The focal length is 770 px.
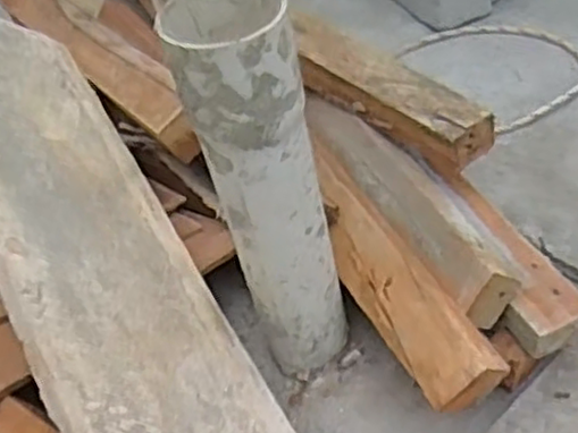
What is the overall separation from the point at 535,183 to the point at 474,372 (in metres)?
0.327

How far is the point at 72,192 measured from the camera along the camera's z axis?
0.696 meters

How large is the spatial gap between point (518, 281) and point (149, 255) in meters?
0.319

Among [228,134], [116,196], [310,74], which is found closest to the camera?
[228,134]

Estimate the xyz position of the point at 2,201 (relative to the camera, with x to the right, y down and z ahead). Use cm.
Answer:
(-22.3, -1.1, 63.4)

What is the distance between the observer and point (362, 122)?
76.9 centimetres

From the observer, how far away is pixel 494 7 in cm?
106.3

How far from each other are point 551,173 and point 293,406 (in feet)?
1.250

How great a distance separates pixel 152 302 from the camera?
63.3 centimetres

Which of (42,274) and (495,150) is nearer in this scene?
(42,274)

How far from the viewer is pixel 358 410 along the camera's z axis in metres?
0.682

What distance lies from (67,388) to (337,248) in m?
0.273

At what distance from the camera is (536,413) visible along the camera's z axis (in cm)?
62.6

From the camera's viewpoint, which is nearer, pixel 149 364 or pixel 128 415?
pixel 128 415

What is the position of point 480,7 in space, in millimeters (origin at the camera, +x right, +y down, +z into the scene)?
(261, -285, 1036)

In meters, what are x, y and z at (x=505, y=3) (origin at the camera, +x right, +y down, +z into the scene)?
(0.305, -0.299, 1.068)

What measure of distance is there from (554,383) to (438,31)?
1.835 feet

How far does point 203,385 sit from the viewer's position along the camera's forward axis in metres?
0.582

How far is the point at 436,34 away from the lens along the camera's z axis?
1.033 metres

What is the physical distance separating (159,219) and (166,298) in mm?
110

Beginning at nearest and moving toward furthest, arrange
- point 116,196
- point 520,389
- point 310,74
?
point 520,389, point 116,196, point 310,74

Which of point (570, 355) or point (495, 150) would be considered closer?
point (570, 355)

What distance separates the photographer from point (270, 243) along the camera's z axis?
1.924 ft
